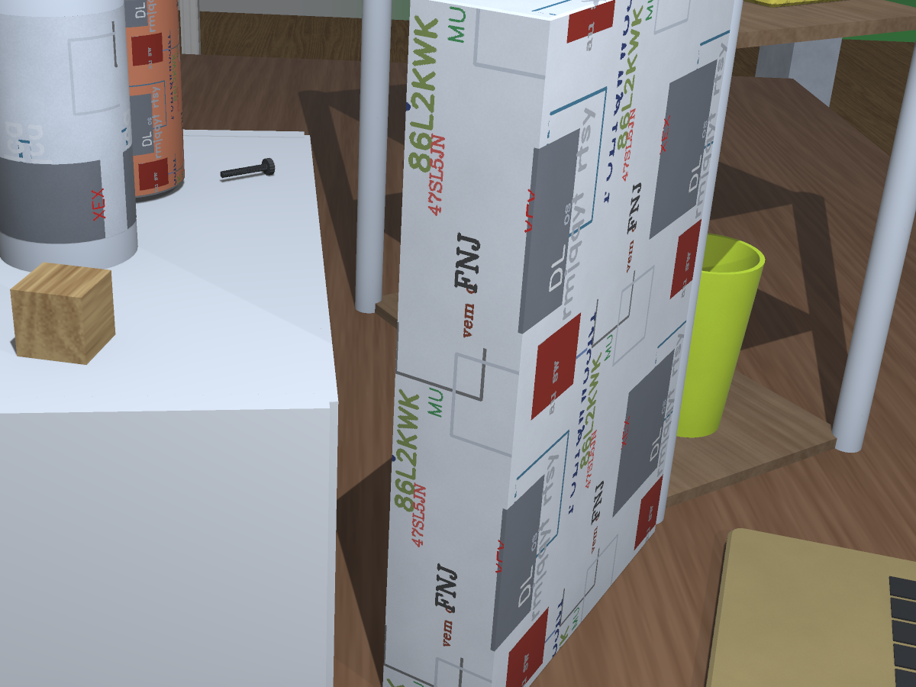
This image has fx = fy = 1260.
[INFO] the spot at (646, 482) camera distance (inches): 25.9
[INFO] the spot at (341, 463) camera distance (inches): 29.4
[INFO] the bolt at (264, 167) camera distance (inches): 27.9
